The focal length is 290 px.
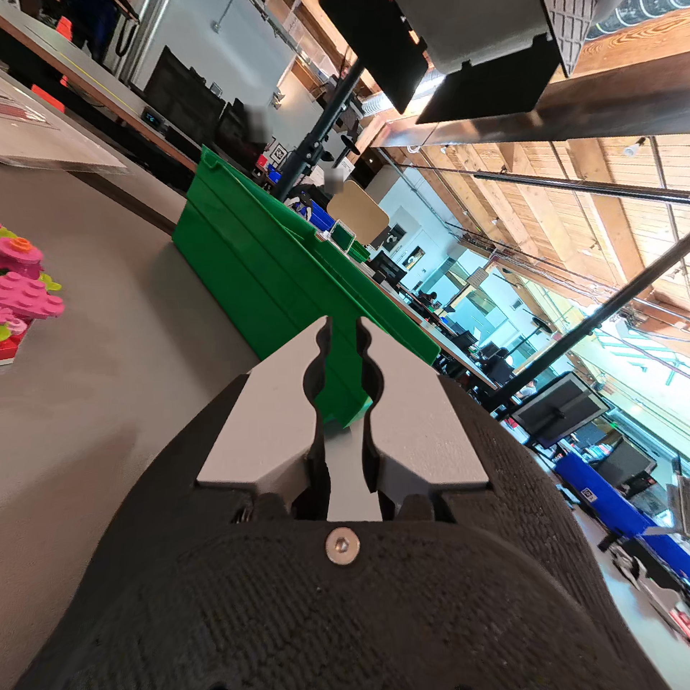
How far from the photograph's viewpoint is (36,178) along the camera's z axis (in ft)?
0.788

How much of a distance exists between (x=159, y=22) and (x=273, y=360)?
7.194 metres

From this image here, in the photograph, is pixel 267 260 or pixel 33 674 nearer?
pixel 33 674

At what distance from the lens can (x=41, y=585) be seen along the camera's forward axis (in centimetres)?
8.9

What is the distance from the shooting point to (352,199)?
5.445 ft

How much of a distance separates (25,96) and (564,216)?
20.736ft

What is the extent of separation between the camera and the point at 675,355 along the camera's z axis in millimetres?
4564

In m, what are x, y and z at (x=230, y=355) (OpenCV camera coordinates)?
(-0.095, 0.009, 0.240)

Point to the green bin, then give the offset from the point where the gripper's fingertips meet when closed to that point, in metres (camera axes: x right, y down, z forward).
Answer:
(261, 284), offset (-0.072, -0.039, 0.099)

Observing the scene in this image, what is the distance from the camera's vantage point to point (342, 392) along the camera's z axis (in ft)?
0.694

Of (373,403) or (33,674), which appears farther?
(373,403)

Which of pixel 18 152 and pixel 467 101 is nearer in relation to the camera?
pixel 18 152

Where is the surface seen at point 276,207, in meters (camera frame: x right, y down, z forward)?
(-0.093, -0.185, 0.390)

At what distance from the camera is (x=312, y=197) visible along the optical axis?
3.000 meters

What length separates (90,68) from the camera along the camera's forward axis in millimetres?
1312

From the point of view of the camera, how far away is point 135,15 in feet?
12.831

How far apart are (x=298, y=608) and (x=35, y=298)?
17.7 cm

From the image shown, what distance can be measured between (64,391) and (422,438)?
0.160 m
